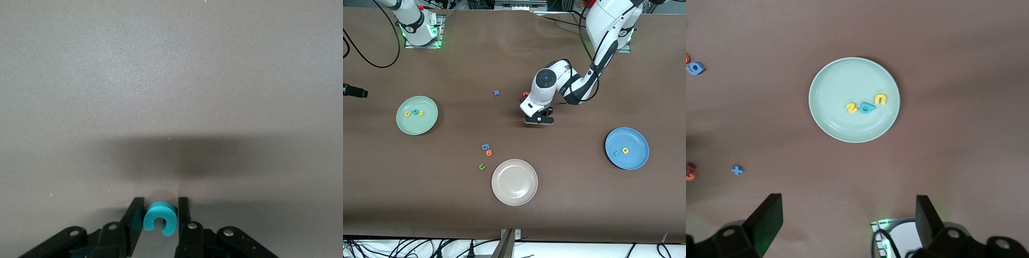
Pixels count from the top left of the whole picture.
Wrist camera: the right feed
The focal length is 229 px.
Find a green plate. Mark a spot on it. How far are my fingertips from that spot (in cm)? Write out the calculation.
Where the fingertips would meet: pixel (850, 200), depth ≈ 16.4 cm
Green plate: pixel (841, 87), depth ≈ 50.7 cm
Forward = object depth - fingertip depth = 50.7 - 16.4 = 34.3 cm
Right of the fingertips ≈ -4.4 cm
Down from the fingertips ≈ -12.5 cm
Total distance = √(forward² + right² + down²) = √(34.3² + (-4.4)² + (-12.5)²) = 36.8 cm
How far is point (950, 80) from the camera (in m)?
0.495
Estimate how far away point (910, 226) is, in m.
0.653
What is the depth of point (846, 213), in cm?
68.0
